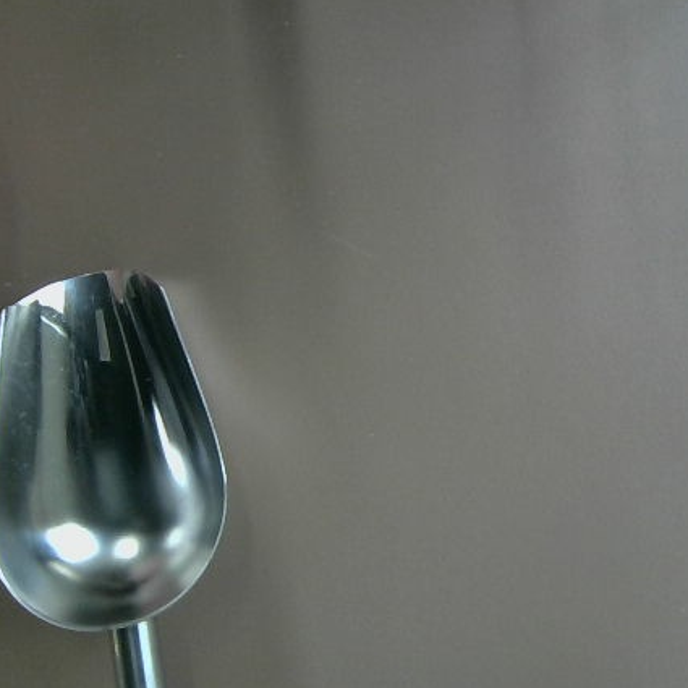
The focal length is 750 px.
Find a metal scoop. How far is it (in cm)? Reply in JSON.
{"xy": [104, 454], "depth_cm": 31.2}
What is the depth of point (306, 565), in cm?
34.6
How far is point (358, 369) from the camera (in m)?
0.346
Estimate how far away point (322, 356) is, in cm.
34.4
